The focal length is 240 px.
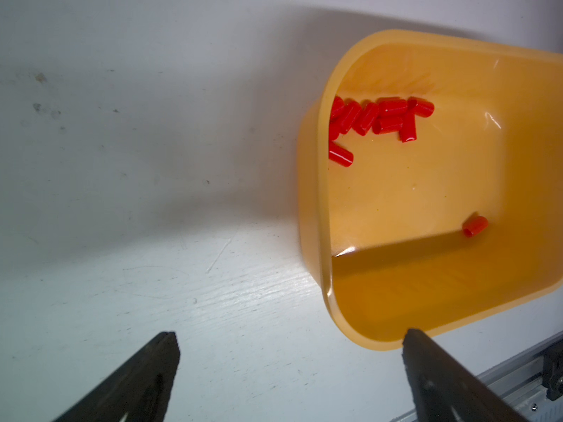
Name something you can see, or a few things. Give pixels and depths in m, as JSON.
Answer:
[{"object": "shallow yellow-orange plastic tray", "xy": [543, 183], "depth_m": 0.202}]

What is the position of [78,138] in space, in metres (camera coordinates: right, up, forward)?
(-0.114, 0.039, 0.138)

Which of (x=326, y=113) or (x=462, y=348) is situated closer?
(x=326, y=113)

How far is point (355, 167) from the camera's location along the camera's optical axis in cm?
18.5

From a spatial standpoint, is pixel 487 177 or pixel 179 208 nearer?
pixel 179 208

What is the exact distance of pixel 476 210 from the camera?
22.9 centimetres

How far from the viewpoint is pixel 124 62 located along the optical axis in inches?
5.49

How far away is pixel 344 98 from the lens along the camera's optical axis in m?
0.175

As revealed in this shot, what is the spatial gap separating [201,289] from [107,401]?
0.103 metres

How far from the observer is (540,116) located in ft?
0.641

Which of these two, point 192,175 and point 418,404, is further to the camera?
point 192,175

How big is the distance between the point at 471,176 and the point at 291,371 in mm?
237

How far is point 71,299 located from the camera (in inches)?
5.80

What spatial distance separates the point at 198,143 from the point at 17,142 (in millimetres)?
90

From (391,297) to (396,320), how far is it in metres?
0.021

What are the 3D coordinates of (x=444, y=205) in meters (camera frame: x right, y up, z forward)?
(0.155, 0.005, 0.217)

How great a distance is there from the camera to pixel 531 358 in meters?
0.296

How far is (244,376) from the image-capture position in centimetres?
18.5
